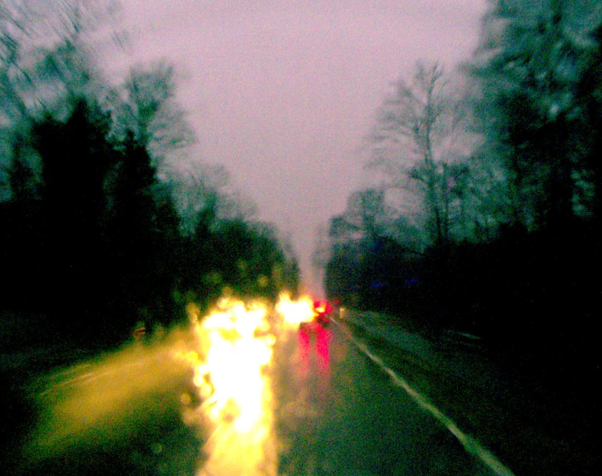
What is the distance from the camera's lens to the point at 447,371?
1093 centimetres

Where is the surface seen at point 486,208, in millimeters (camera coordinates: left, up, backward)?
(-8926, 1294, -24517)

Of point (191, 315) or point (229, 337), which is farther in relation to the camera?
point (191, 315)

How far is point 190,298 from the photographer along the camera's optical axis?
48398 millimetres

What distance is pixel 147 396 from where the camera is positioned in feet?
26.5

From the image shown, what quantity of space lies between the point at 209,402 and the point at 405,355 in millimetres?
8334

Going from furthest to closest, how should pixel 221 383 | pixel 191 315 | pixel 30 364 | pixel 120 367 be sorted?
pixel 191 315 > pixel 120 367 > pixel 221 383 > pixel 30 364

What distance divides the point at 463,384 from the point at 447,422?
143 inches

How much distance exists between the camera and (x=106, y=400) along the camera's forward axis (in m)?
6.98

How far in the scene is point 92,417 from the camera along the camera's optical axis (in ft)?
21.3

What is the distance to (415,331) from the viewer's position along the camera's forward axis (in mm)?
25471

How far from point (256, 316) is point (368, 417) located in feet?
61.9

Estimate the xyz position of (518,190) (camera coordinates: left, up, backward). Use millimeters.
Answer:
(-8781, 1806, -20681)

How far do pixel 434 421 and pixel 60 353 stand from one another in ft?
15.7

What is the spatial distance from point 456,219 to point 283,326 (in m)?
16.5

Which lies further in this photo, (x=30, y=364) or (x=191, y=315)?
(x=191, y=315)

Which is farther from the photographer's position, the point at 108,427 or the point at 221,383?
the point at 221,383

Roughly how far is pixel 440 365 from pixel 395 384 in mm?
2350

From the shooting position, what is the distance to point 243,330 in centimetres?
2461

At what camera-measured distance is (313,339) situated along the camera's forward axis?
2832cm

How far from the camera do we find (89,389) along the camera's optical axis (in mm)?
6532

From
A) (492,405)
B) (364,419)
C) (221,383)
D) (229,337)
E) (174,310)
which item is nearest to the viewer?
(364,419)

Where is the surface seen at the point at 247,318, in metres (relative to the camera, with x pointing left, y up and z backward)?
(2.62, -3.98, -24.92)
